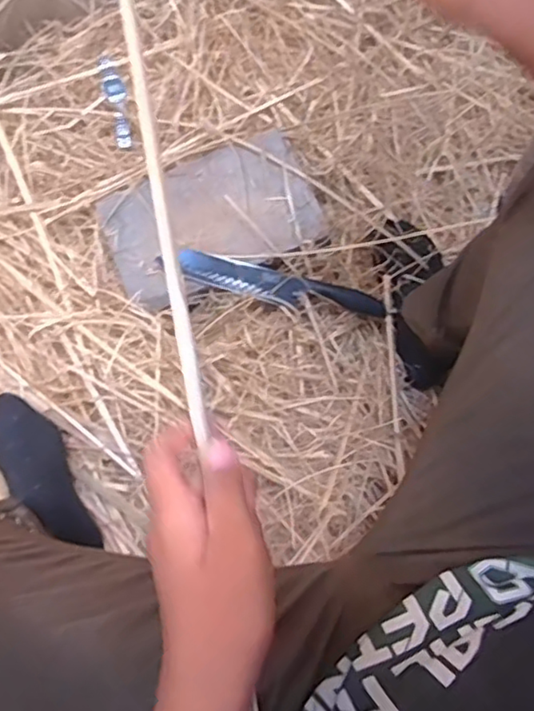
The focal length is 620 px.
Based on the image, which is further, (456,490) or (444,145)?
(444,145)

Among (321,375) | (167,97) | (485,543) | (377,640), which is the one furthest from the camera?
(167,97)

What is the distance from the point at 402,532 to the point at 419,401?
391 mm

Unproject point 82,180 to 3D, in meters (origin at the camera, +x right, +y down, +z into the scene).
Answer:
(-0.272, -0.258, 0.906)

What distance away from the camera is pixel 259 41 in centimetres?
94.6

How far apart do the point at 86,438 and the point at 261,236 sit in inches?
13.81

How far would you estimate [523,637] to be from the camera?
12.26 inches

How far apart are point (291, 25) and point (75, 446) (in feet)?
2.343

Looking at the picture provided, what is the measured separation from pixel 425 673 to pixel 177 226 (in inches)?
24.53

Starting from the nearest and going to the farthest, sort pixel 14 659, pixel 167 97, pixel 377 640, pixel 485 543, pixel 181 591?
pixel 181 591 < pixel 14 659 < pixel 377 640 < pixel 485 543 < pixel 167 97

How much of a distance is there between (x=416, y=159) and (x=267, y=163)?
0.833 ft

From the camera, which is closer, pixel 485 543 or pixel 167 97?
pixel 485 543

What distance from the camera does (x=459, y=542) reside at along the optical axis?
45.0cm

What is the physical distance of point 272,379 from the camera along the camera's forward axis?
0.803 metres

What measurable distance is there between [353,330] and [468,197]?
0.275m

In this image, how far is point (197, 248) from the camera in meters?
0.804

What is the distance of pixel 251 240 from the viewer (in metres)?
0.803

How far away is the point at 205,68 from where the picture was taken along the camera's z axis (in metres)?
0.918

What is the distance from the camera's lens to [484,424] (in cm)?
46.4

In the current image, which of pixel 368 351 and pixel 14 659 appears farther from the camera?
pixel 368 351

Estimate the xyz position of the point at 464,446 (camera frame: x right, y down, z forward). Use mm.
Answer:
(150, 69, 471)

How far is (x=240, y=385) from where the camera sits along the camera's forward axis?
79.6 centimetres

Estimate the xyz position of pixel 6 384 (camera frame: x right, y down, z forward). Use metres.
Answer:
(-0.344, 0.038, 0.815)
